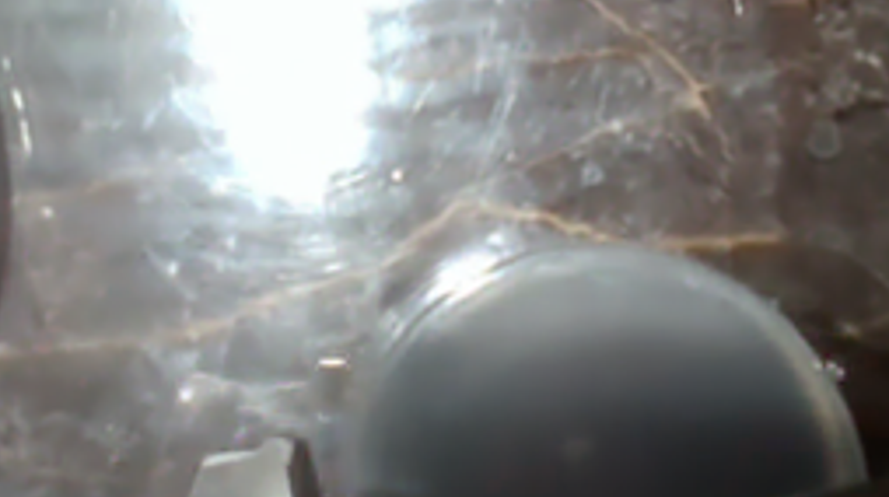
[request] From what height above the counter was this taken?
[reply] 0.216 metres.
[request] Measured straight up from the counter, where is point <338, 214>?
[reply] 0.000 metres.
